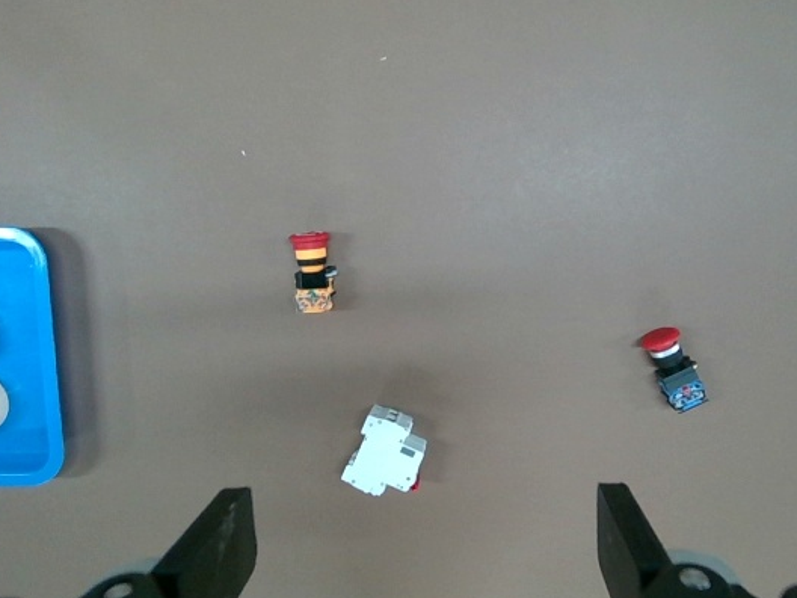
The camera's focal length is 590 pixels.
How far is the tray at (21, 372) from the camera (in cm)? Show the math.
Real size ≈ 26.5 cm
Opposite edges: (22, 230), (22, 487)
Size in the image = 487 - 230 = 257 px
Depth = focal length * real size / size in the image = 590 * 26.5 / 257 = 60.8 cm
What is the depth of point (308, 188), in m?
0.58
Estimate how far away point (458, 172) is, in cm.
57.4
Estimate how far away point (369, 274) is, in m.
0.59
